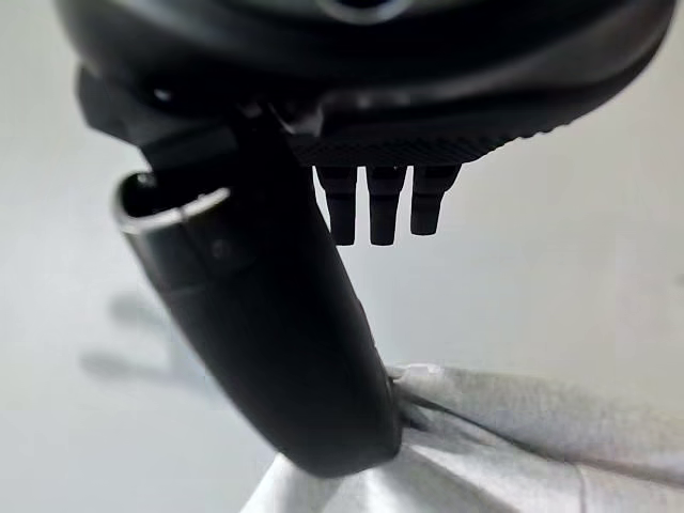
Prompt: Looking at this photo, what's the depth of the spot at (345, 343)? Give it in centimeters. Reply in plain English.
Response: The spot at (345, 343) has a depth from the camera of 7.4 cm.

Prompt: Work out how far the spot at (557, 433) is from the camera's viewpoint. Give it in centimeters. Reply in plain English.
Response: Relative to the camera, the spot at (557, 433) sits at a depth of 15.2 cm.

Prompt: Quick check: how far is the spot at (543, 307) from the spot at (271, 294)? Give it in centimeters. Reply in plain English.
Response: The real-world distance between the spot at (543, 307) and the spot at (271, 294) is approximately 40.9 cm.

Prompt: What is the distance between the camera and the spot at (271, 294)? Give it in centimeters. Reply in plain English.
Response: In this image, the depth of the spot at (271, 294) is roughly 6.1 cm.

